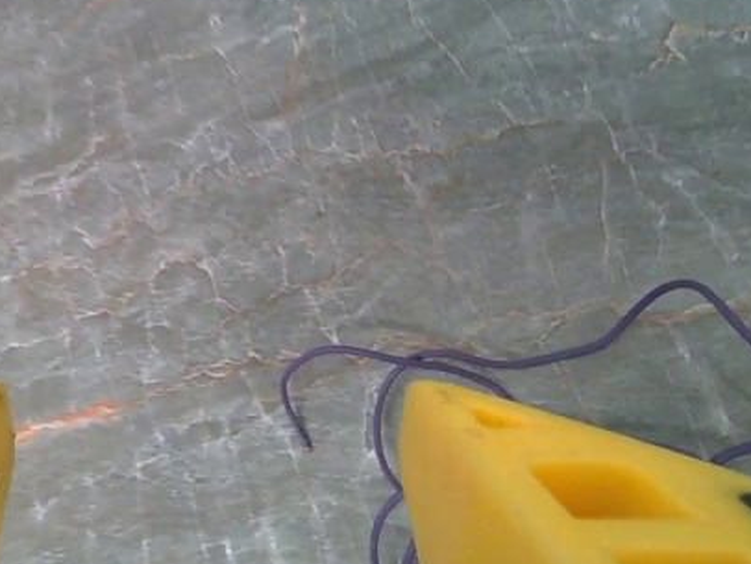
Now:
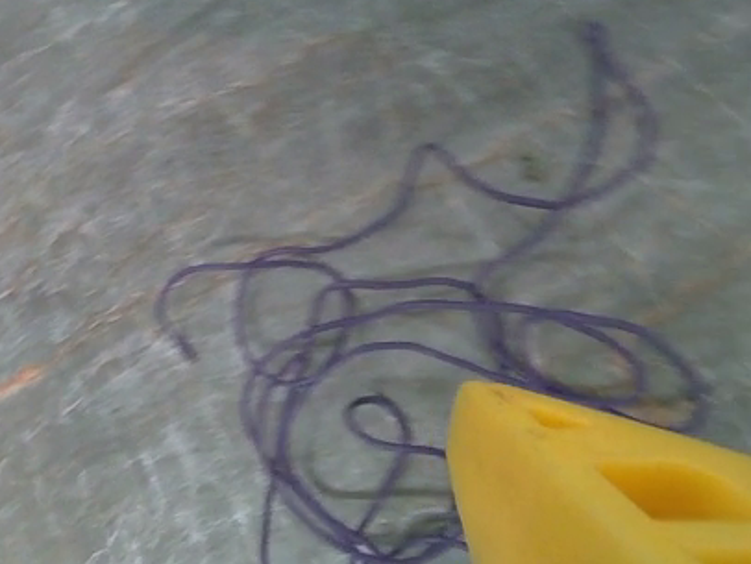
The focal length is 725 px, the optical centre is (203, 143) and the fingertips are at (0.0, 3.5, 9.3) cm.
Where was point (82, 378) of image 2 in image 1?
[167, 431]
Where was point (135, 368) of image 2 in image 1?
[234, 439]
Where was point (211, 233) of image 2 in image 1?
[357, 309]
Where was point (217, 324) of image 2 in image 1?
[345, 415]
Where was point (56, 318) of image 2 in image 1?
[148, 356]
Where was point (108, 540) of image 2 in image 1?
out of view
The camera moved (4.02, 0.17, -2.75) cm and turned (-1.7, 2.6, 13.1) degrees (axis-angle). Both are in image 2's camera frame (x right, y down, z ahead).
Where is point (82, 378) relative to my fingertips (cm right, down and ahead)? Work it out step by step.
In image 1: (167, 431)
Lens distortion: small
With the camera's turn undone = (167, 431) rotated by (1.7, -2.6, -13.1) degrees = (198, 411)
Disparity in x = 198 - 82 = 116 px
Pixels from centre = 198 - 203 = -5 px
Depth = (focal length × move right - pixels from centre × move ahead) / disparity = (725 × 4.02 - (-5) × (-2.75)) / 116 = (2914.5 - 13.75) / 116 = 2900.75 / 116 = 25.0 cm
Right of the camera = (x - centre x) × depth / focal length = (82 - 203) × 25.0 / 725 = -4.2 cm
Down from the camera = (y - centre y) × depth / focal length = (378 - 143) × 25.0 / 725 = 8.1 cm
From the fingertips = (right, down, depth) - fingertips = (-4.2, 8.1, 25.0) - (0.0, 3.5, 9.3) = (-4.2, 4.6, 15.7) cm
Between the fingers? no
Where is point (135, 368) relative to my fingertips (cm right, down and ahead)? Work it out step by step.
In image 1: (234, 439)
Lens distortion: small
With the camera's turn undone = (234, 439) rotated by (1.7, -2.6, -13.1) degrees = (264, 403)
Disparity in x = 264 - 135 = 129 px
Pixels from centre = 264 - 203 = 61 px
Depth = (focal length × move right - pixels from centre × move ahead) / disparity = (725 × 4.02 - 61 × (-2.75)) / 129 = (2914.5 - (-167.75)) / 129 = 3082.25 / 129 = 23.9 cm
Right of the camera = (x - centre x) × depth / focal length = (135 - 203) × 23.9 / 725 = -2.2 cm
Down from the camera = (y - centre y) × depth / focal length = (368 - 143) × 23.9 / 725 = 7.4 cm
From the fingertips = (right, down, depth) - fingertips = (-2.2, 7.4, 23.9) - (0.0, 3.5, 9.3) = (-2.2, 3.9, 14.6) cm
Between the fingers? no
